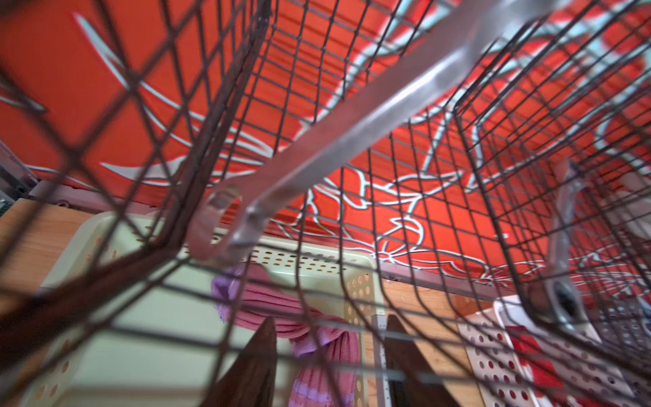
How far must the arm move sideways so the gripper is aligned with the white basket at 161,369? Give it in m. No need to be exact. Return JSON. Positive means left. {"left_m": 0.17}
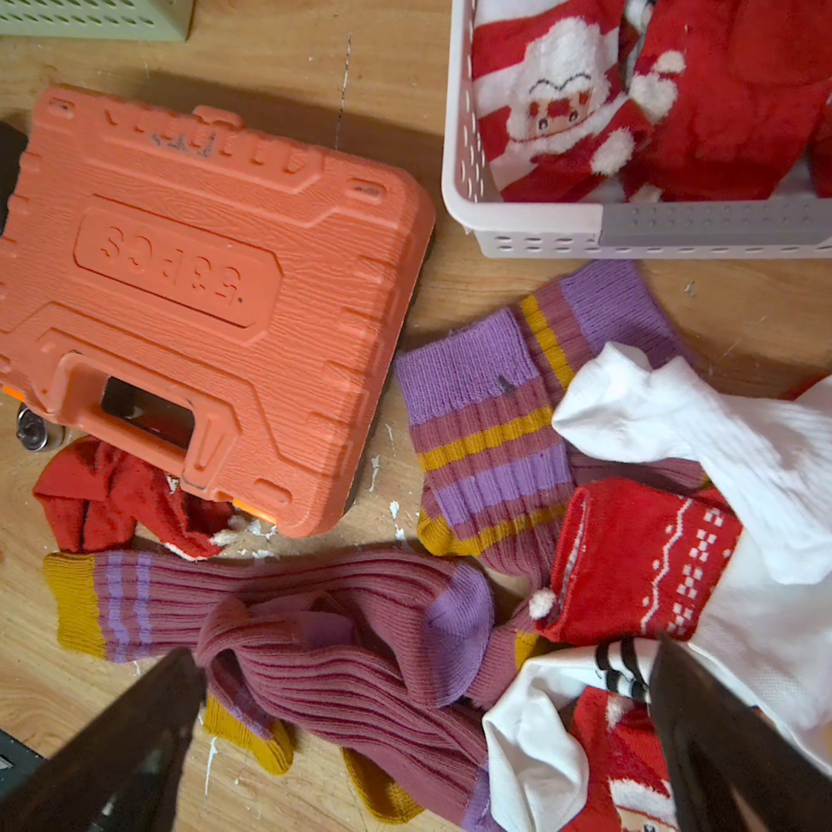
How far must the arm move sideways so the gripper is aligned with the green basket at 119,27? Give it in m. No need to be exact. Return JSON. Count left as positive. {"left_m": 0.22}
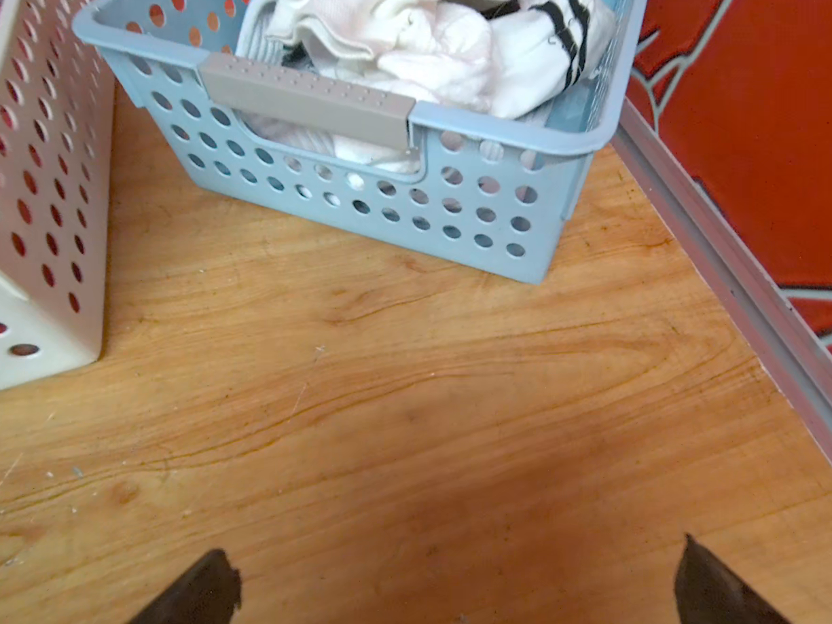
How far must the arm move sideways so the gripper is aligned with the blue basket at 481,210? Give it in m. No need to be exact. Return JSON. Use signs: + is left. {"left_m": -0.01}
